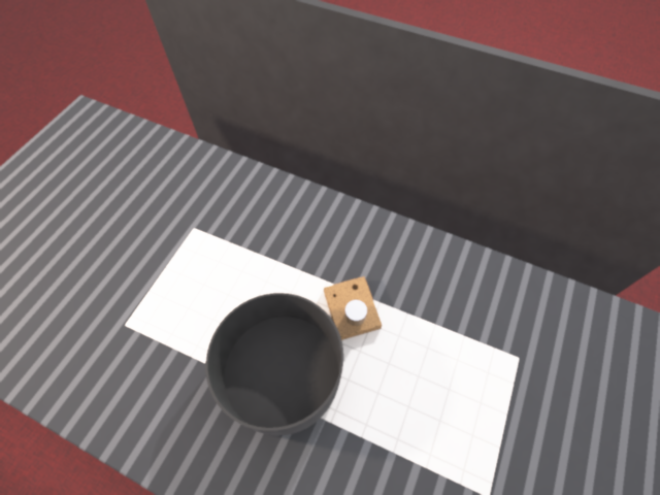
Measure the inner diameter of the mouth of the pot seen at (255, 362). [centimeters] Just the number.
18.4
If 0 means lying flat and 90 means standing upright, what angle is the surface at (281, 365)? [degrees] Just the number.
0
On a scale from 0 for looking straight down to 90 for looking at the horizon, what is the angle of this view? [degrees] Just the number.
30
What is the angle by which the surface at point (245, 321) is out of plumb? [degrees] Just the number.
2
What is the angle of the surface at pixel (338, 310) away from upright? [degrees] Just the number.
90
